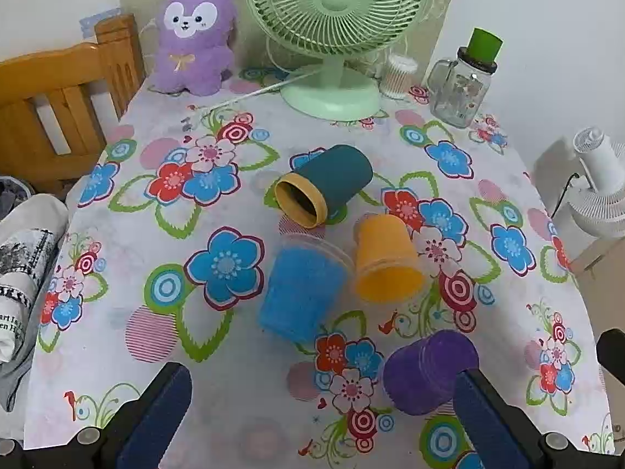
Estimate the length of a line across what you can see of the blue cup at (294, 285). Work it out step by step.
Real size: about 6.1 cm
Edges: (271, 273), (334, 305)
Size in pixels = sqrt((334 - 271)^2 + (305 - 273)^2) = 71 px
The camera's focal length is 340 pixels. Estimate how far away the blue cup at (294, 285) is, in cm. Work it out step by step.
Distance = focal length * real size / size in pixels = 340 * 6.1 / 71 = 29.2 cm
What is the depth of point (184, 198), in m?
0.38
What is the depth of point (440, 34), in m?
0.50
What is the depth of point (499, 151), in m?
0.53
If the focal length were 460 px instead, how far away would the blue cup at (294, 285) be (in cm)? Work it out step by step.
Distance = focal length * real size / size in pixels = 460 * 6.1 / 71 = 39.5 cm
